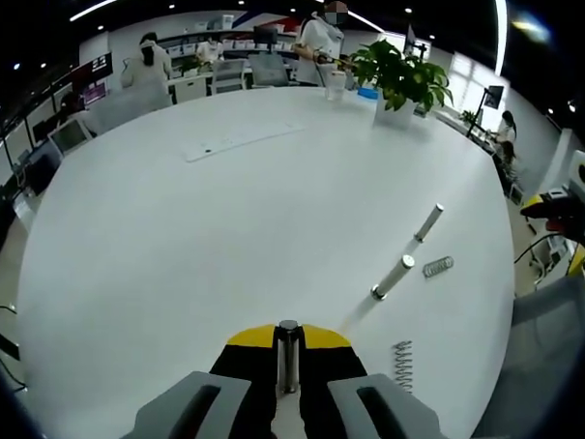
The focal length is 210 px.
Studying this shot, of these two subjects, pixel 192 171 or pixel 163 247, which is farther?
pixel 192 171

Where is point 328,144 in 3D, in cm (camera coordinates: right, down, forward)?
(7.5, -15.9, 40.8)

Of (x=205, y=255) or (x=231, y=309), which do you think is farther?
(x=205, y=255)

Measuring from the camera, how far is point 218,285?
17.1cm

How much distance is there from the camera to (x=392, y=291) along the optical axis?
181mm

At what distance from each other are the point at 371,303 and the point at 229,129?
0.454m

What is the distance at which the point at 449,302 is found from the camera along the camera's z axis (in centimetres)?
17.1

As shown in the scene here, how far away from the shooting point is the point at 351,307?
0.549ft

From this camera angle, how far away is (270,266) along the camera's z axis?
19.2 centimetres

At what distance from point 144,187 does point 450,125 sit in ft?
11.722

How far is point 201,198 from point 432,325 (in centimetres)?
31.5

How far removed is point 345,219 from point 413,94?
0.609m

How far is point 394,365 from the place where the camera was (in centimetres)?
12.6

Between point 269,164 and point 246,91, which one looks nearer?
point 269,164

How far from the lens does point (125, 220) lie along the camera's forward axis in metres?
0.213

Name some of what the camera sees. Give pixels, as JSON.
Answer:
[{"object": "pin", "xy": [290, 353]}]

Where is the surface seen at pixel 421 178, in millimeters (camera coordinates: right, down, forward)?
(271, -91, 366)

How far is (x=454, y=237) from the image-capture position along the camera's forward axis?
24.9 cm
